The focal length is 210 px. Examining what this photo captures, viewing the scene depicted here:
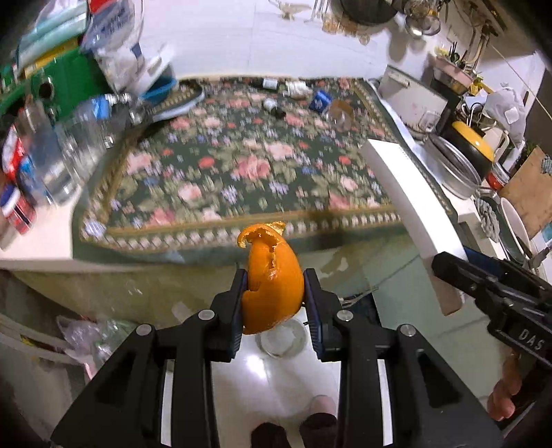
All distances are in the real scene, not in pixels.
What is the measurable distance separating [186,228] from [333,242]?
0.196 metres

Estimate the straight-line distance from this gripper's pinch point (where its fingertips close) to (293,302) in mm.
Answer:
41

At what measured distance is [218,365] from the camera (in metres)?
0.725

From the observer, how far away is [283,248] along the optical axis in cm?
10.1

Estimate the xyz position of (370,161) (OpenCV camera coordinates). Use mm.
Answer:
(78, -51, 159)

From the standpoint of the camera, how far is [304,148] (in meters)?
0.388

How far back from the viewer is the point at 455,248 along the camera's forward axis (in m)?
0.122

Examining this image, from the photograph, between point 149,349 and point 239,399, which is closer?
point 149,349

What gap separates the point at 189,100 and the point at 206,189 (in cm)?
34.5

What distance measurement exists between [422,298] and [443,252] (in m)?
0.764

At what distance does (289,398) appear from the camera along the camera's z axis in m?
0.674

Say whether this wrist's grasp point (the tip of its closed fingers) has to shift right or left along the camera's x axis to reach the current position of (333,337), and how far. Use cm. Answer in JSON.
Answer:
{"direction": "right", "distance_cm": 2.1}

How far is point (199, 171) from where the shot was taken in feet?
1.015

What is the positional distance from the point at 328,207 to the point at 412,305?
72.8 centimetres

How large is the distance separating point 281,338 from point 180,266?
2.419 feet

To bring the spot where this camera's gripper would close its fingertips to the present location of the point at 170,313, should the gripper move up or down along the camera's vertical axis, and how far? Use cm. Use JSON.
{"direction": "down", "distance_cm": 24.8}

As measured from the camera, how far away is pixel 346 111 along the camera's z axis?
1.636ft

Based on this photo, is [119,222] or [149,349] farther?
[119,222]

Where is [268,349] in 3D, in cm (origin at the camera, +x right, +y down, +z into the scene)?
(-3.3, 53.7, 77.4)

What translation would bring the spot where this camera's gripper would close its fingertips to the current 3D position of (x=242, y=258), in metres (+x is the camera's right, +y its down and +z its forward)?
(-0.042, 0.010, 0.125)

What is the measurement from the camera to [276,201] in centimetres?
29.7

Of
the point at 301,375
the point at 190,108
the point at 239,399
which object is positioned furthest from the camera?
the point at 301,375

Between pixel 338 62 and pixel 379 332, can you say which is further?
pixel 338 62

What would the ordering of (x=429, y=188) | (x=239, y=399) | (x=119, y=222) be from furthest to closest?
(x=239, y=399) → (x=119, y=222) → (x=429, y=188)

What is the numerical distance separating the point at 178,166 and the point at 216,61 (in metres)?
0.427

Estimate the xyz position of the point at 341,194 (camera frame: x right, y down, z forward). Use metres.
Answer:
(0.105, -0.045, 0.328)

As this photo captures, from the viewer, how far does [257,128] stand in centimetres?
40.9
